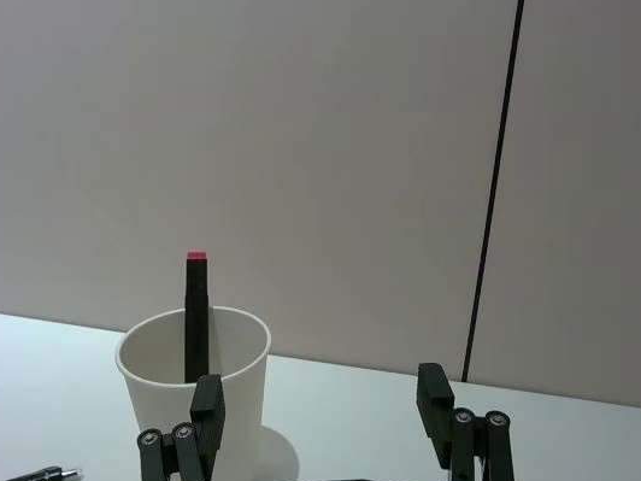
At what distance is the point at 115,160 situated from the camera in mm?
439

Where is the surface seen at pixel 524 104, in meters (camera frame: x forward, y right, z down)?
(0.351, 0.149, -0.100)

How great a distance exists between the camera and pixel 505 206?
376 mm

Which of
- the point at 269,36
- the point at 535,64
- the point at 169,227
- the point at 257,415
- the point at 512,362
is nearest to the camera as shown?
the point at 257,415

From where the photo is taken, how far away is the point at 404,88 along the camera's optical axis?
14.39 inches

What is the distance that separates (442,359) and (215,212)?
0.806 feet

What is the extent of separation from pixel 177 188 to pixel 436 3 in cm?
26.4

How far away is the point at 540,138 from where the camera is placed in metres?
0.355

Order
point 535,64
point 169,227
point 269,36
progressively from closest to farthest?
point 535,64 < point 269,36 < point 169,227

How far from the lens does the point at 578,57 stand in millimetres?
334

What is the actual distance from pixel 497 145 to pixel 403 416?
22.6 centimetres

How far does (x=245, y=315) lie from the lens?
0.312 meters

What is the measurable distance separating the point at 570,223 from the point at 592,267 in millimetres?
40

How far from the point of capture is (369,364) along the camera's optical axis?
44.5 centimetres

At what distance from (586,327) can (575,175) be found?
12.7cm

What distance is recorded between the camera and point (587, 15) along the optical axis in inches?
12.81

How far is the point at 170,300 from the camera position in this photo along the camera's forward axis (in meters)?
0.474

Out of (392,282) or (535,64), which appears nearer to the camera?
(535,64)

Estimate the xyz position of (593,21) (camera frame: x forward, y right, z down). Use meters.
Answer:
(0.326, 0.185, -0.149)

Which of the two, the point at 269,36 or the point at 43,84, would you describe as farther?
the point at 43,84

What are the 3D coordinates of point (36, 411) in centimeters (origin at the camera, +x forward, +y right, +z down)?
(38.1, -23.4, 14.1)

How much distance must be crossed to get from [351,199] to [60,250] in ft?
1.017
